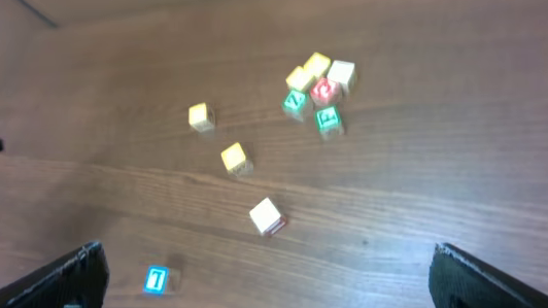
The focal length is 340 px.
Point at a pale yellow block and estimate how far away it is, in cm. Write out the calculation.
Pixel: (236, 156)
Endpoints: (227, 147), (244, 174)
Size in pixels = sqrt((244 - 227)^2 + (174 - 147)^2) = 32 px
Physical size: about 4.5 cm
Depth = focal length * physical size / size in pixels = 340 * 4.5 / 32 = 47.8 cm
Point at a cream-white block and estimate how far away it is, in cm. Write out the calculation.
Pixel: (265, 215)
Endpoints: (256, 205), (277, 231)
Size in pixels = sqrt((277 - 256)^2 + (231 - 205)^2) = 33 px
Physical size: about 4.1 cm
Depth = focal length * physical size / size in pixels = 340 * 4.1 / 33 = 42.2 cm
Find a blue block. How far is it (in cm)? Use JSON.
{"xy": [156, 280], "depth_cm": 41.8}
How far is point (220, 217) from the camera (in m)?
0.458
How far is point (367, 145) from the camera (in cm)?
42.8
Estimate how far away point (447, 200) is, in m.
0.365
